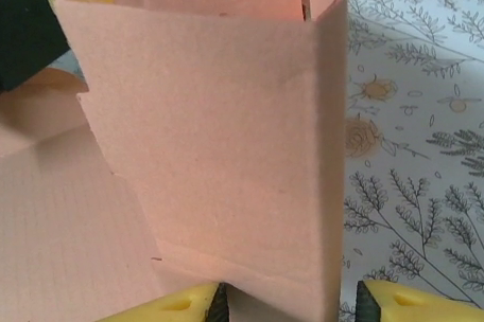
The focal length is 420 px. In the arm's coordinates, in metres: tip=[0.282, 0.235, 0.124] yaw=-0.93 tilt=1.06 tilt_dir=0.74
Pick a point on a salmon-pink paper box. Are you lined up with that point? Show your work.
Salmon-pink paper box: pixel (212, 64)
Spot straight below the gripper: (292, 301)
Offset right in the picture ≈ -0.003 m
Offset up in the picture ≈ 0.020 m
Picture right, in the arm's axes = (cos(yaw), sin(yaw)) = (cos(-0.93), sin(-0.93)) = (0.598, -0.802)
Picture up, in the arm's axes = (-sin(yaw), cos(yaw)) = (0.802, 0.598)
Move = offset right × picture right + offset up × picture up = -0.003 × (0.598, -0.802) + 0.020 × (0.802, 0.598) = (0.014, 0.014) m
Goal = tip + move = (0.282, 0.235) + (0.014, 0.014) = (0.296, 0.249) m
Distance to move = √(0.014² + 0.014²) = 0.01980 m
Lined up (within 0.02 m)? 0.01980 < 0.02, so yes
